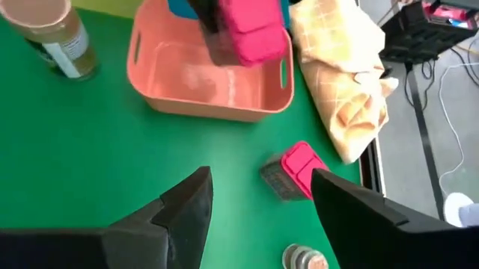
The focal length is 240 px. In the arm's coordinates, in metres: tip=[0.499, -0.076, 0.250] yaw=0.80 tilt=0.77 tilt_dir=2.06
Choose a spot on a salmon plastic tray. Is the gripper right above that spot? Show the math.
Salmon plastic tray: pixel (190, 87)
Spot straight below the gripper: (201, 210)
Offset right in the picture ~ -0.031 m
Offset up in the picture ~ 0.179 m
Picture right, in the arm's axes = (cos(yaw), sin(yaw)) = (cos(0.80), sin(0.80)) = (0.697, 0.717)
Picture up, in the arm's axes = (-sin(yaw), cos(yaw)) = (-0.717, 0.697)
Move = offset right * picture right + offset up * picture up = -0.031 * (0.697, 0.717) + 0.179 * (-0.717, 0.697) = (-0.150, 0.103) m
Goal = tip + move = (0.499, -0.076) + (-0.150, 0.103) = (0.349, 0.027) m
Distance to move = sqrt((-0.150)**2 + 0.103**2) = 0.182 m
Lined up (within 0.02 m)? 0.182 >= 0.02, so no
